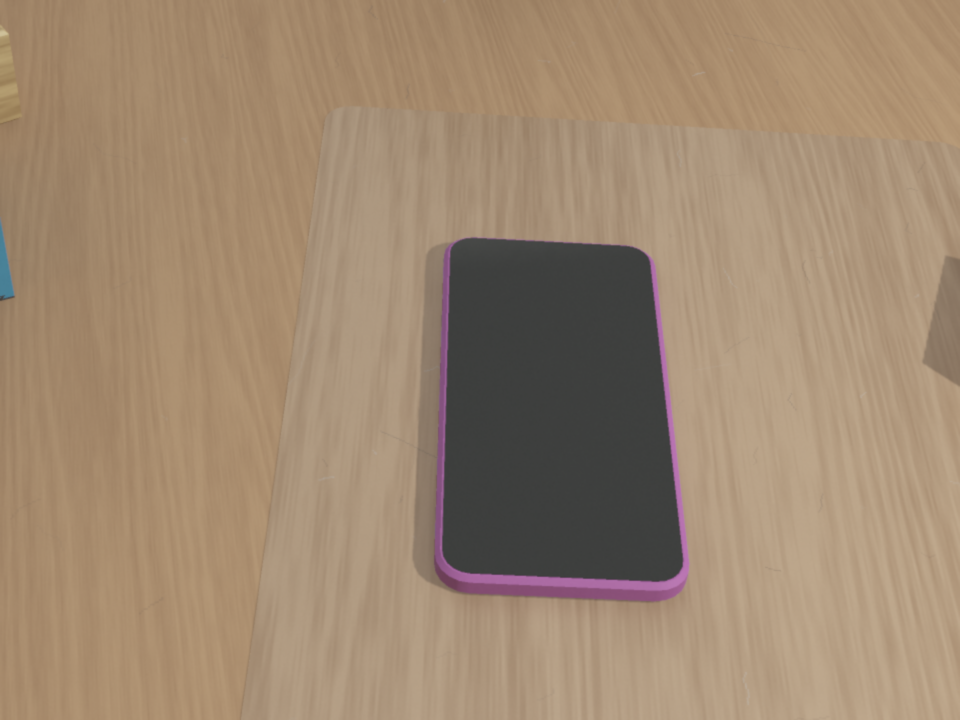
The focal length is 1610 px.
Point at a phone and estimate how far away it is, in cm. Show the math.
Location: (556, 425)
Opposite edges: (439, 415), (672, 422)
Apparent span = sqrt((672 - 439)^2 + (422 - 415)^2) = 233 px
Actual span ≈ 7.4 cm
Depth = focal length * actual span / apparent span = 1610 * 7.4 / 233 = 51.1 cm
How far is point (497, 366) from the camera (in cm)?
52.3
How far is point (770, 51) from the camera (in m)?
0.685
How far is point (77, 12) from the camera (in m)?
0.672
